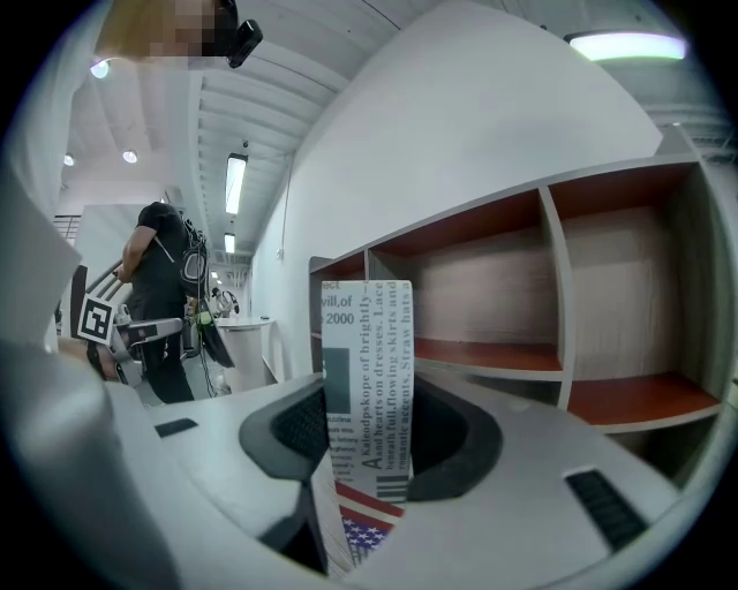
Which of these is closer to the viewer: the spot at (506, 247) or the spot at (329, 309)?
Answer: the spot at (329, 309)
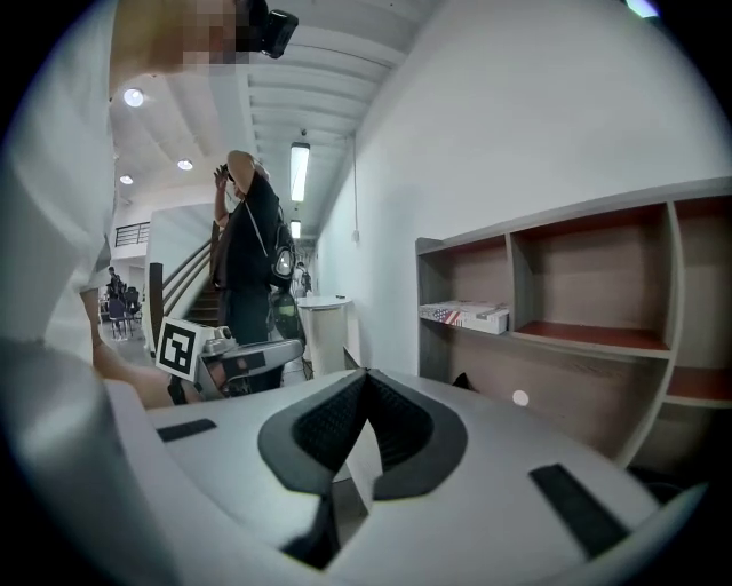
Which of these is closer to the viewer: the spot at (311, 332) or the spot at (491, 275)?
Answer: the spot at (491, 275)
